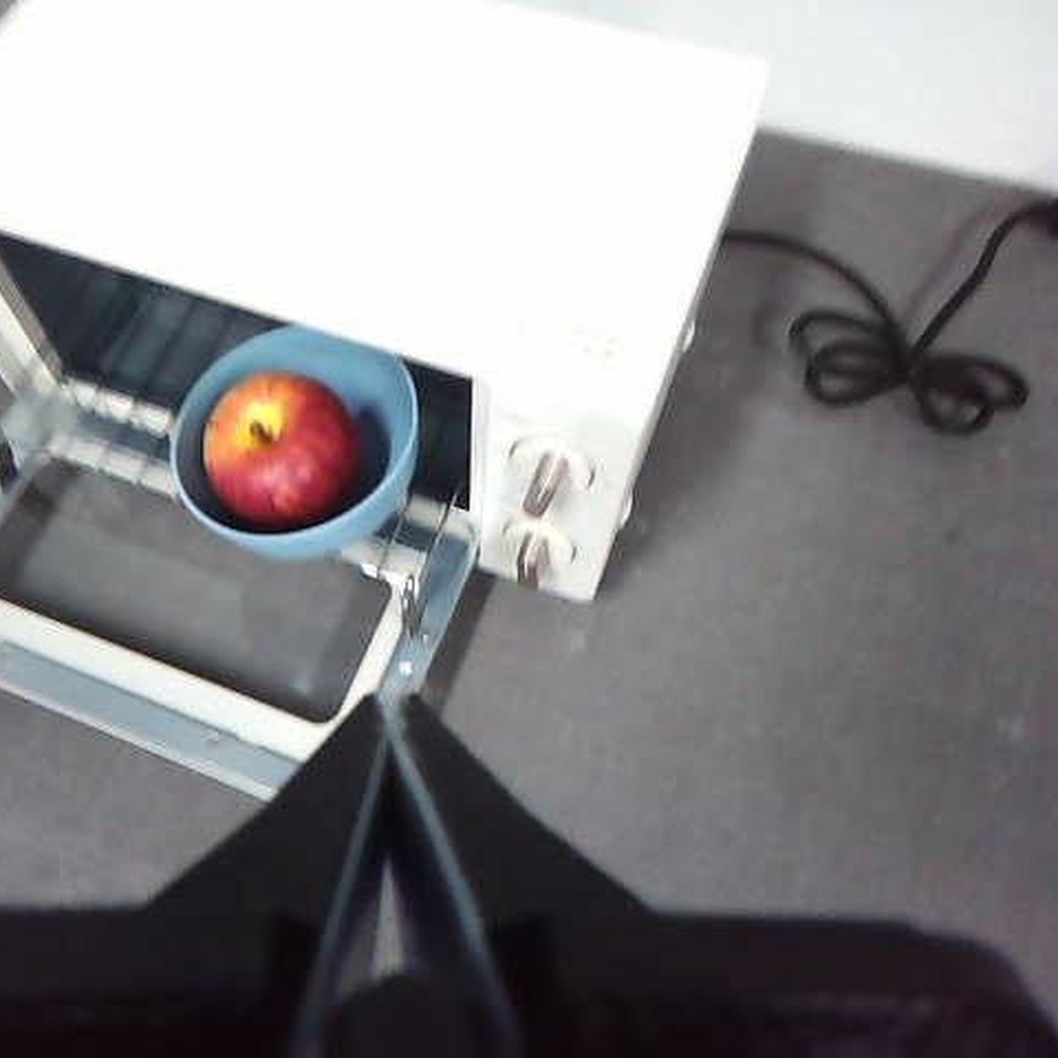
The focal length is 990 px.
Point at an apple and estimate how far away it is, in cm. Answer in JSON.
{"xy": [281, 435], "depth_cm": 45.4}
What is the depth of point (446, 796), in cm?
9.8
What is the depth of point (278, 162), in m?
0.446
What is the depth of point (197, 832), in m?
0.519
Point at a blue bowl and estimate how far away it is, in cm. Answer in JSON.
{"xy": [369, 380], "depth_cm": 48.7}
